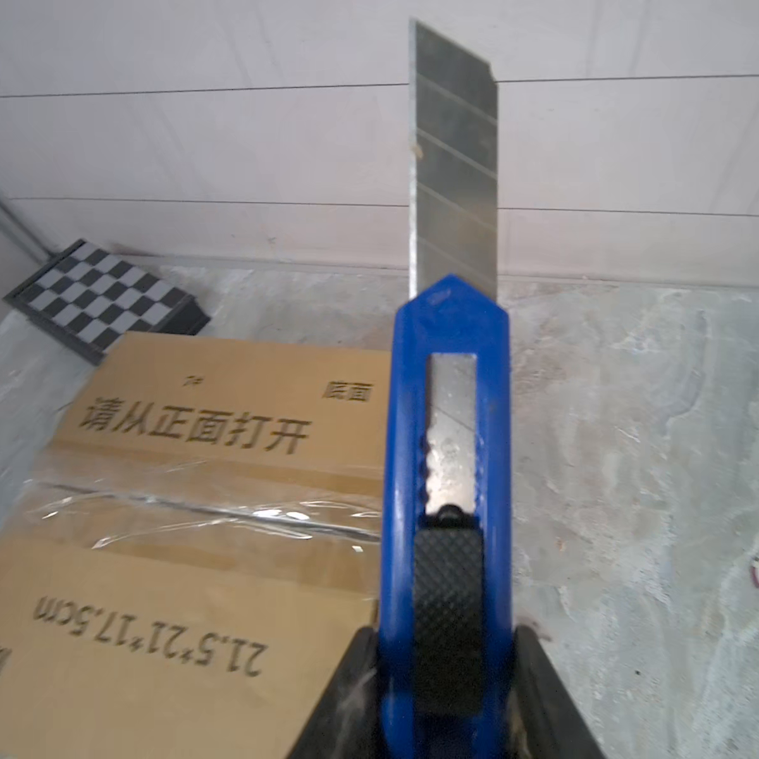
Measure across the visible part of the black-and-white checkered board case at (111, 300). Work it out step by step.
Real size: about 13.1 cm
Opposite edges: (78, 352), (134, 266)
Size in the image = sqrt((134 - 78)^2 + (352 - 266)^2) = 103 px
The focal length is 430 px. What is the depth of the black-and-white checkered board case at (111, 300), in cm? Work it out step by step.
Distance = focal length * real size / size in the image = 430 * 13.1 / 103 = 54.7 cm
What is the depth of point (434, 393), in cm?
8.2
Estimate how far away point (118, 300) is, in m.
0.542
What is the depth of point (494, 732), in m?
0.062
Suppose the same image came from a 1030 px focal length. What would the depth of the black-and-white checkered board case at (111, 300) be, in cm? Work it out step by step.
Distance = focal length * real size / size in the image = 1030 * 13.1 / 103 = 131.0 cm
